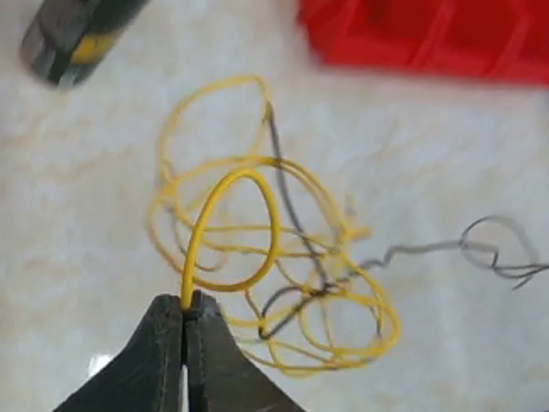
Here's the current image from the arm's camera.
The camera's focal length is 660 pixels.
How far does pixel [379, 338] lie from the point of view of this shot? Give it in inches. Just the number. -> 23.2
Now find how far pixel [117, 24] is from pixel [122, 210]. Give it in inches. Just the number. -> 5.4
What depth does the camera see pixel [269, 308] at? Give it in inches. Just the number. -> 21.0
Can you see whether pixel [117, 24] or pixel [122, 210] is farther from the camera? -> pixel [122, 210]
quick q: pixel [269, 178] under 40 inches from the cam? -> yes
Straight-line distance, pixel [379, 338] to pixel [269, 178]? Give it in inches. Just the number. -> 6.7
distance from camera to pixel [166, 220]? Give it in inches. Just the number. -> 19.8
